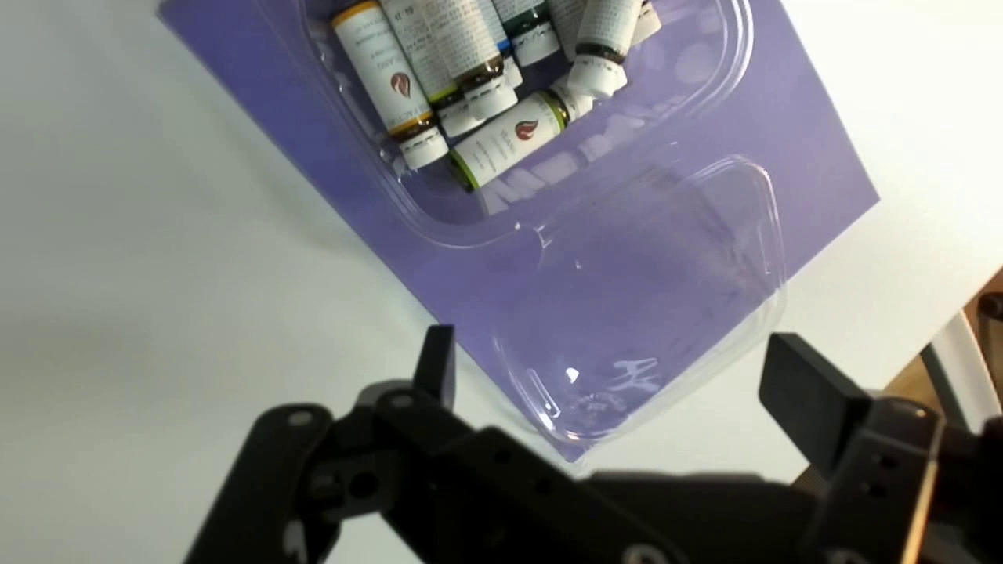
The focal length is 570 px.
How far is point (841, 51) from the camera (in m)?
0.336
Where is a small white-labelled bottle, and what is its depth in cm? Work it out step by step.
Pixel: (486, 100)
Opposite edges: (446, 63), (494, 42)
Size in pixels = √((494 - 446)² + (63 - 42)²) = 52 px
Actual size ≈ 2.3 cm
Distance = focal length · actual size / size in pixels = 570 · 2.3 / 52 = 25.2 cm
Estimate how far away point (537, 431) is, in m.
0.356
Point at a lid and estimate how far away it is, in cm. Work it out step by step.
Pixel: (426, 147)
Opposite edges: (404, 158), (443, 138)
Size in pixels = √((443 - 404)² + (158 - 138)²) = 44 px
Actual size ≈ 2.1 cm
Distance = focal length · actual size / size in pixels = 570 · 2.1 / 44 = 27.2 cm
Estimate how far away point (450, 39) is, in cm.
24.9
